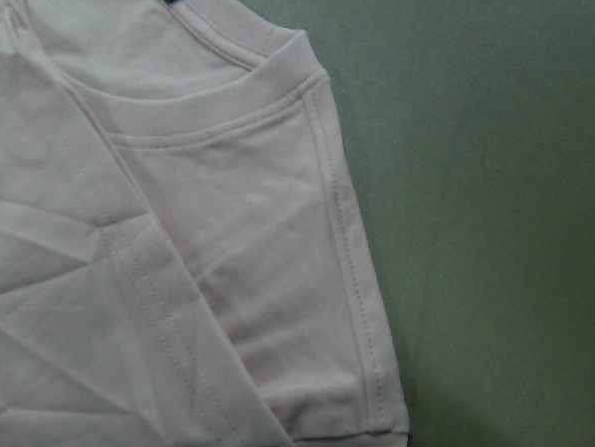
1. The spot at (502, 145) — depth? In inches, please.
7.0
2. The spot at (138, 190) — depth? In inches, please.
7.1
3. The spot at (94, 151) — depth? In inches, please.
7.2
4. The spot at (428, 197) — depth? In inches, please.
6.8
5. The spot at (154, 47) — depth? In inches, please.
7.8
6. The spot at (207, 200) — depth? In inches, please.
7.0
